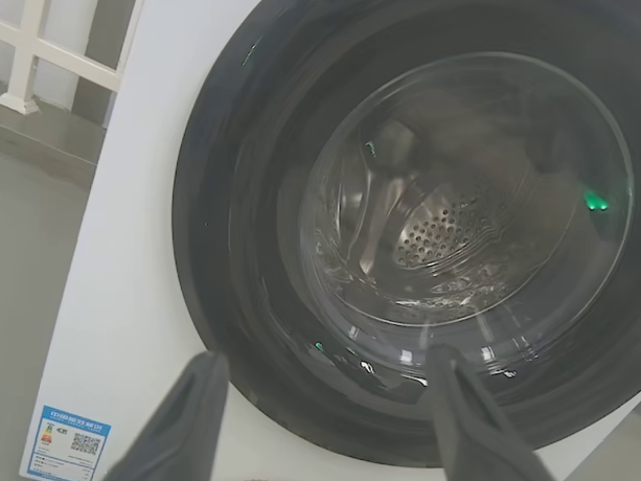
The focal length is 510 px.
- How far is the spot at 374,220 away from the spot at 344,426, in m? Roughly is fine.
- 0.20 m
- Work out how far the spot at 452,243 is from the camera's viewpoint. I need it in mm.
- 497 mm
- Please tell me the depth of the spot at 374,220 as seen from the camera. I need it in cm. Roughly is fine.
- 48 cm
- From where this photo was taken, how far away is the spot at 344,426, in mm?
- 493 mm
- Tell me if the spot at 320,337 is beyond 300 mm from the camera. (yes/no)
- yes
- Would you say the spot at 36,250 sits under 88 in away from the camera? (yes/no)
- yes
